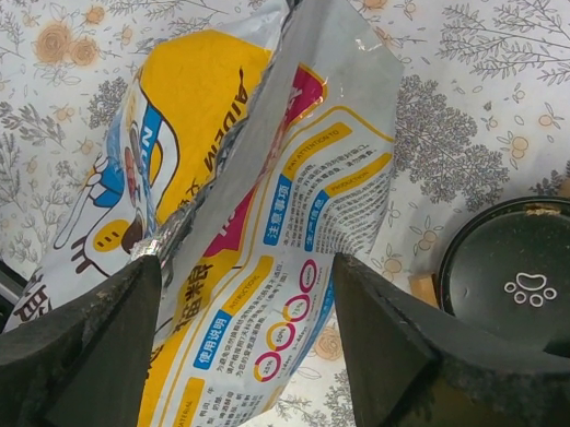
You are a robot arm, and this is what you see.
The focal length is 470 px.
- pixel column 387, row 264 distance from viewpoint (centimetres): 39
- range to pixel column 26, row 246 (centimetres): 47
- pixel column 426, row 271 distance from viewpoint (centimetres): 38
